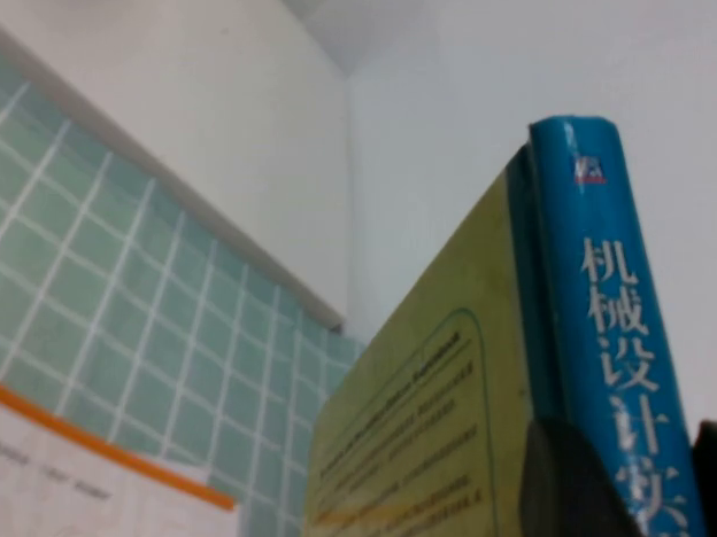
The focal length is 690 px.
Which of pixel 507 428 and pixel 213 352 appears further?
pixel 213 352

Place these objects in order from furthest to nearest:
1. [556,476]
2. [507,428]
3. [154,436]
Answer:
[154,436] > [507,428] > [556,476]

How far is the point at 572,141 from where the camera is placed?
0.429 feet

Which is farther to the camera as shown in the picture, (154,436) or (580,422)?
(154,436)

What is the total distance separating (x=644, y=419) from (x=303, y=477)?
535 millimetres

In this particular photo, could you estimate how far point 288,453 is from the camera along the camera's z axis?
606 mm

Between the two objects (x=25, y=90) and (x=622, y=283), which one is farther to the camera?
(x=25, y=90)

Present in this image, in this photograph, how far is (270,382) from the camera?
2.094 ft

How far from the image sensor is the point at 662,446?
4.01 inches

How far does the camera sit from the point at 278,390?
2.109 feet

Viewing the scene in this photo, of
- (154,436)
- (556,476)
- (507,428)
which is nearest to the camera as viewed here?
(556,476)

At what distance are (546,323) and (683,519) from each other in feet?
0.12

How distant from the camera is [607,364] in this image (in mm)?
108

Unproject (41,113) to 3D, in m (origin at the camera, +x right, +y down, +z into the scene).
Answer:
(-0.249, -0.123, 0.550)

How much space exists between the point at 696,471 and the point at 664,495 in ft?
0.05

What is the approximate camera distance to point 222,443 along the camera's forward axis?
54.1cm

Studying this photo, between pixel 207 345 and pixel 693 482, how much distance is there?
20.29 inches

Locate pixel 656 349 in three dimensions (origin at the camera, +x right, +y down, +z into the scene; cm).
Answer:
(4.7, 1.3, 11.0)

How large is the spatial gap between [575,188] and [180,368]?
1.526ft

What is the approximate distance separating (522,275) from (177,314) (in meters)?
0.48

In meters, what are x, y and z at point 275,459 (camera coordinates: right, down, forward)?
(-0.070, 0.162, 0.586)

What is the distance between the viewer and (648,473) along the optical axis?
10.0 cm

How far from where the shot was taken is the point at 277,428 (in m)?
0.61
